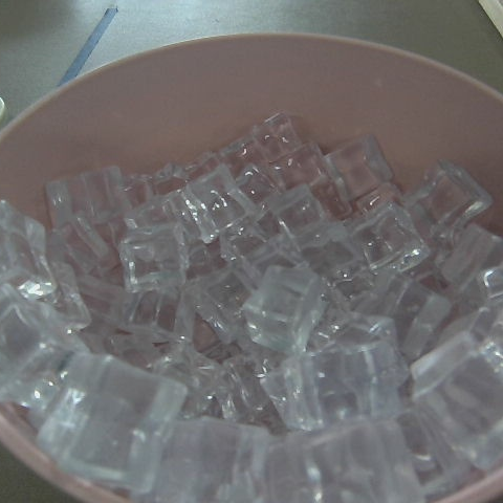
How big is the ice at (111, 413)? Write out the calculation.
Actual size ~ 2.6 cm
Opposite edges: (88, 478), (129, 365)
Apparent size = sqrt((129 - 88)**2 + (478 - 365)**2) = 120 px
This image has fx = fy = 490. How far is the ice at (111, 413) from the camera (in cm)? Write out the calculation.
Distance = focal length * actual size / apparent size = 490 * 2.6 / 120 = 10.6 cm
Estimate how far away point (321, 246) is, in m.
0.206
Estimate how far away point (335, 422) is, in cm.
13.4
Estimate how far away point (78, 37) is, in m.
0.432
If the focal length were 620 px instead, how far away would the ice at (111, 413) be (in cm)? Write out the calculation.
Distance = focal length * actual size / apparent size = 620 * 2.6 / 120 = 13.4 cm
